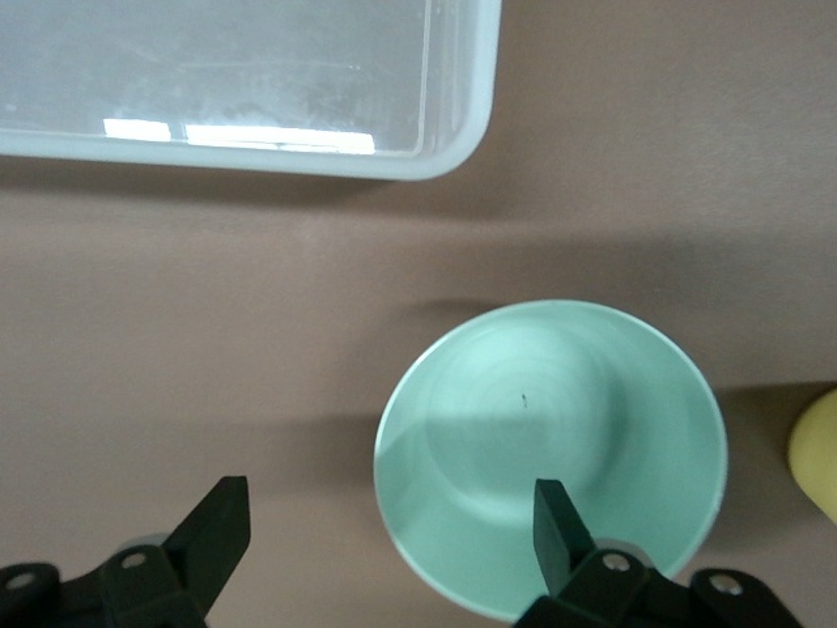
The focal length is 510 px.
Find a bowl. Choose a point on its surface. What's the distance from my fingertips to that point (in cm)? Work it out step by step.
Where the fingertips would meet: at (390, 511), depth ≈ 16.4 cm
Bowl: at (551, 431), depth ≈ 21.7 cm
Forward = object depth - fingertip depth = 21.7 - 16.4 = 5.3 cm
Right of the fingertips ≈ 6.6 cm
Down from the fingertips ≈ -1.4 cm
Distance = √(forward² + right² + down²) = √(5.3² + 6.6² + (-1.4)²) = 8.6 cm
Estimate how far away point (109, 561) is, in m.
0.11
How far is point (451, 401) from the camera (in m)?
0.21
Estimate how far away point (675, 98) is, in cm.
19.2
